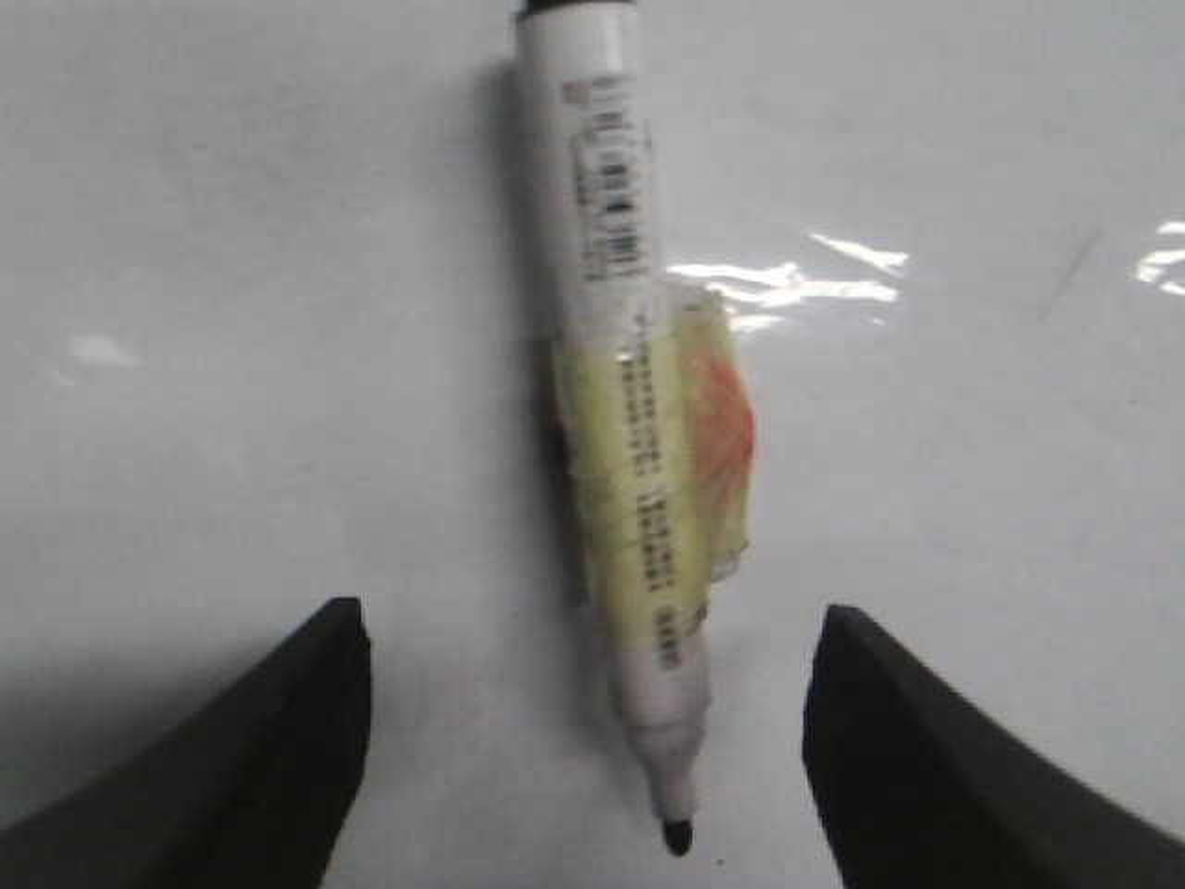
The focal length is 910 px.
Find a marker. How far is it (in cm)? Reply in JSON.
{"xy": [648, 560], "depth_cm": 12.8}
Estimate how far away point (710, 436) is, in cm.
13.6
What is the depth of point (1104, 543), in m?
0.161
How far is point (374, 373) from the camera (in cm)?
14.6
